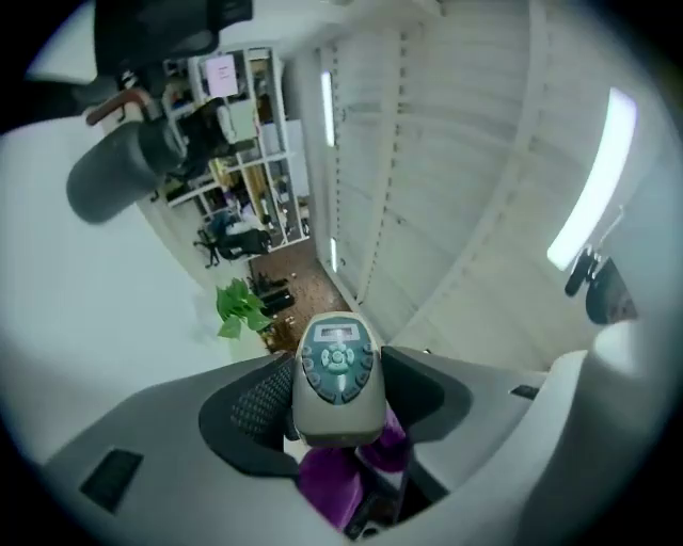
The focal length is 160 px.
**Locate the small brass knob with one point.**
I can't see the small brass knob here.

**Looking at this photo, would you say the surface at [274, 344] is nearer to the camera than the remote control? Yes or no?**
no

